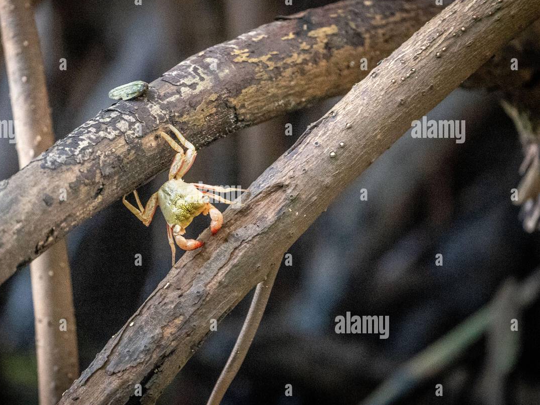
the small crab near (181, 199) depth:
30.5 cm.
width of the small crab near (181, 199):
5.3 cm.
